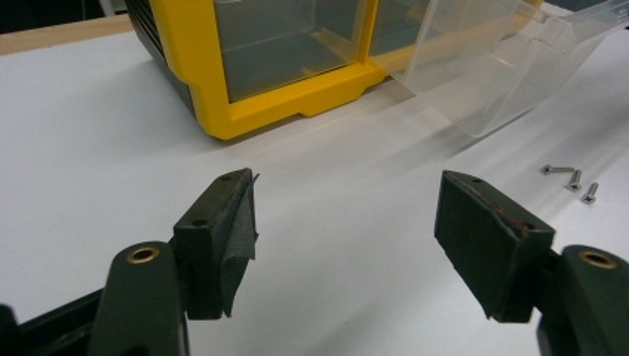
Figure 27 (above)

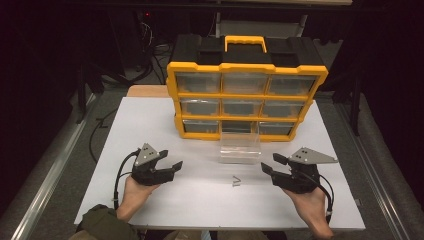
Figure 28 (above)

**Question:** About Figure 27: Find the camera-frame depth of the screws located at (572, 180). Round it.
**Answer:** About 22 cm

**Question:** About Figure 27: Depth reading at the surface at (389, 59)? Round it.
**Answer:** About 24 cm

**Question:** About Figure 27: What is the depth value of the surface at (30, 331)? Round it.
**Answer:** About 6 cm

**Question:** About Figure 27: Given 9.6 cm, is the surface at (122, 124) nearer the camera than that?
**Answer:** No

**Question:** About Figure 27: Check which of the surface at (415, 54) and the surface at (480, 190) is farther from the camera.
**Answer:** The surface at (415, 54)

